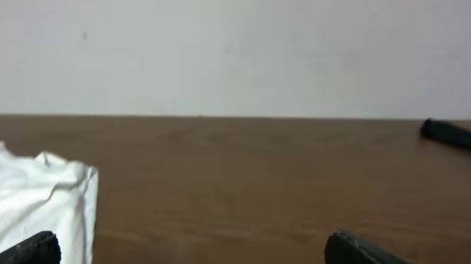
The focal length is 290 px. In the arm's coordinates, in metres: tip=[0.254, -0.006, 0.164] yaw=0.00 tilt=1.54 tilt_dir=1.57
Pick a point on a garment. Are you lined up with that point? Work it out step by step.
Garment: at (0, 196)
Where the gripper would land, going straight down: below the image
Offset right in the image ≈ -0.205 m
Offset up in the image ≈ 0.177 m
Image right, in the arm's axes = (cos(yaw), sin(yaw)) = (cos(0.00), sin(0.00)) = (1.000, 0.000)
Image up, in the arm's axes = (-sin(yaw), cos(yaw)) = (0.000, 1.000)
Move = offset right · image right + offset up · image up = -0.205 · (1.000, 0.000) + 0.177 · (0.000, 1.000) = (-0.205, 0.177) m
Goal = tip + move = (0.254, -0.006) + (-0.205, 0.177) = (0.049, 0.171) m
Distance to move = √((-0.205)² + 0.177²) = 0.271 m
Lined up (within 0.02 m)? 0.271 ≥ 0.02, so no
